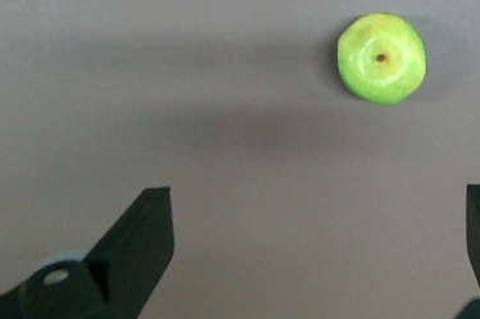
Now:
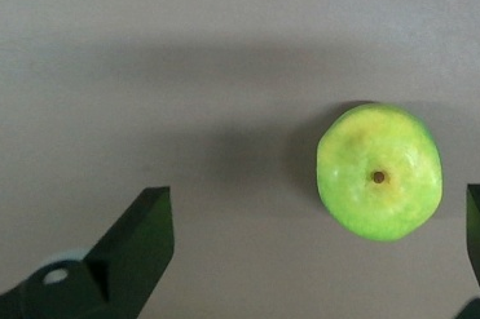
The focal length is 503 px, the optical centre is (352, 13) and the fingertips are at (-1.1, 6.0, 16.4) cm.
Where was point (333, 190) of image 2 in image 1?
[348, 66]
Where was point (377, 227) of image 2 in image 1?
[379, 91]
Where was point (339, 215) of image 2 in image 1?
[353, 83]
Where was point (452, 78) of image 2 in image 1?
out of view
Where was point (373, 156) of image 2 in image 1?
[377, 43]
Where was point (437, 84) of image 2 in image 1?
[425, 2]
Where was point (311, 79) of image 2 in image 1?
out of view
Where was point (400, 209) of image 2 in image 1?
[396, 79]
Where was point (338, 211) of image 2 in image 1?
[352, 80]
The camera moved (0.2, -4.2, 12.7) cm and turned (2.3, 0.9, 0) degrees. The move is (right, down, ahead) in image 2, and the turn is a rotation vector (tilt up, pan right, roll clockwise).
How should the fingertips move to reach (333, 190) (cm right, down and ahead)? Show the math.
Same point in image 1: (348, 66)
Lens distortion: small
With the camera's turn undone = (348, 66) rotated by (-2.3, -0.9, 0) degrees = (340, 87)
Shift in y = 87 - 190 = -103 px
Pixels from centre = 87 - 13 = 74 px
Depth = (focal length * move down - pixels from centre * move ahead) / shift = (503 * (-4.2) - 74 * 12.7) / (-103) = (-2112.6 - 939.8) / (-103) = -3052.4 / (-103) = 29.6 cm
Right of the camera = (x - centre x) * depth / focal length = (333 - 352) * 29.6 / 503 = -1.1 cm
Down from the camera = (y - centre y) * depth / focal length = (190 - 13) * 29.6 / 503 = 10.4 cm
From the fingertips = (right, down, depth) - fingertips = (-1.1, 10.4, 29.6) - (-1.1, 6.0, 16.4) = (0.0, 4.4, 13.2) cm
Is that point where the fingertips would close? no
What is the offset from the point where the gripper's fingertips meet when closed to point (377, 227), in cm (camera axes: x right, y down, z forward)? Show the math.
Same point in image 1: (379, 91)
Lens distortion: small
With the camera's turn undone = (379, 91) rotated by (-2.3, -0.9, 0) degrees = (371, 112)
Shift in y = 112 - 227 = -115 px
Pixels from centre = 112 - 13 = 99 px
Depth = (focal length * move down - pixels from centre * move ahead) / shift = (503 * (-4.2) - 99 * 12.7) / (-115) = (-2112.6 - 1257.3) / (-115) = -3369.9 / (-115) = 29.3 cm
Right of the camera = (x - centre x) * depth / focal length = (377 - 352) * 29.3 / 503 = 1.5 cm
Down from the camera = (y - centre y) * depth / focal length = (227 - 13) * 29.3 / 503 = 12.5 cm
From the fingertips = (right, down, depth) - fingertips = (1.5, 12.5, 29.3) - (-1.1, 6.0, 16.4) = (2.6, 6.5, 12.9) cm
Is that point where the fingertips would close? no
